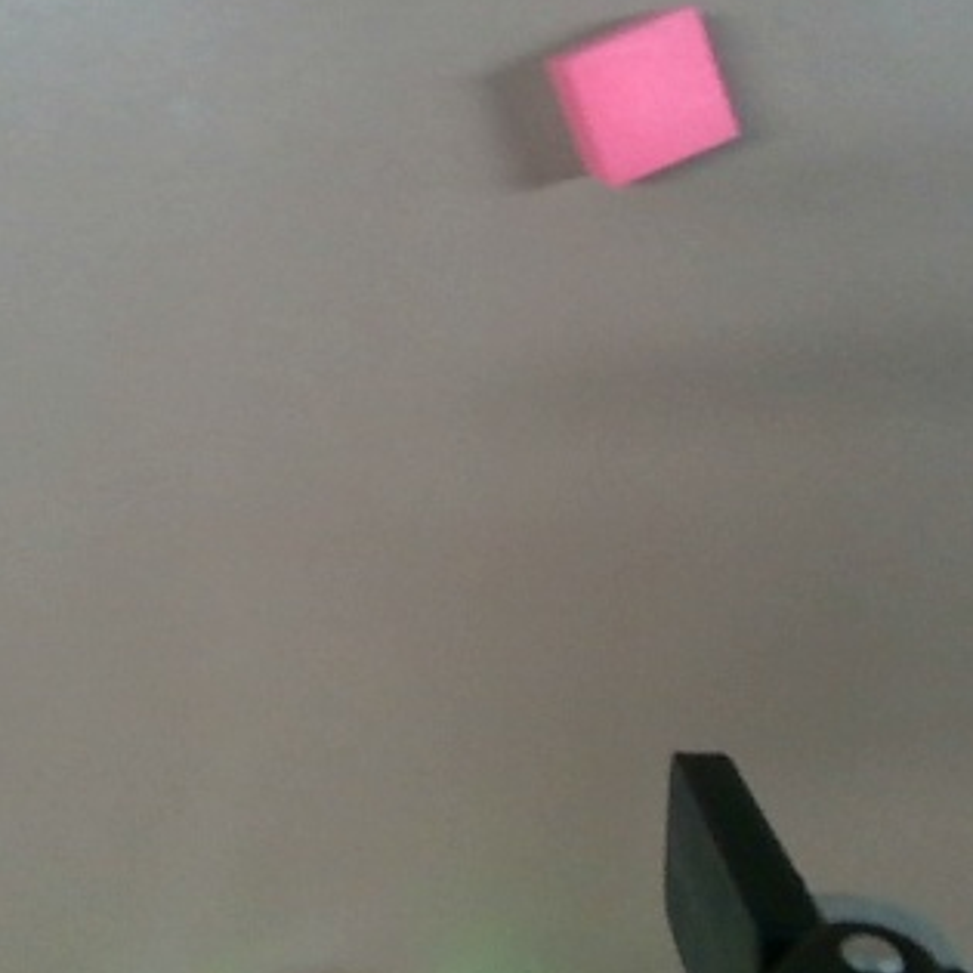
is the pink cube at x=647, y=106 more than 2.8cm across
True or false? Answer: True
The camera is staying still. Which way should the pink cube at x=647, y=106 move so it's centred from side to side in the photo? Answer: left
